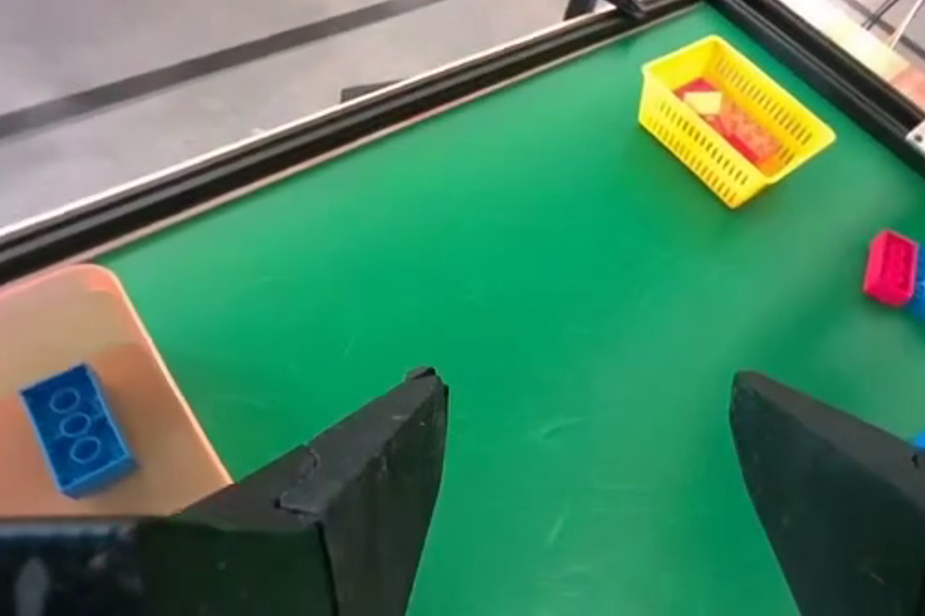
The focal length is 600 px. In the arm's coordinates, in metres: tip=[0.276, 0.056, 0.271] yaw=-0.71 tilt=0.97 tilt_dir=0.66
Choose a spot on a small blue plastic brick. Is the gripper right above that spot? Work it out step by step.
Small blue plastic brick: at (79, 435)
Going straight down, the gripper lands at: (420, 594)
Error right in the image ≈ -0.196 m
Error up in the image ≈ 0.070 m
Image right, in the arm's axes = (cos(yaw), sin(yaw)) = (cos(-0.71), sin(-0.71)) = (0.758, -0.652)
Image up, in the arm's axes = (-sin(yaw), cos(yaw)) = (0.652, 0.758)
Move = error right × image right + error up × image up = -0.196 × (0.758, -0.652) + 0.070 × (0.652, 0.758) = (-0.103, 0.181) m
Target = tip + move = (0.276, 0.056) + (-0.103, 0.181) = (0.173, 0.237) m
Distance to move = √((-0.103)² + 0.181²) = 0.208 m
Lined up (within 0.02 m)? 0.208 ≥ 0.02, so no
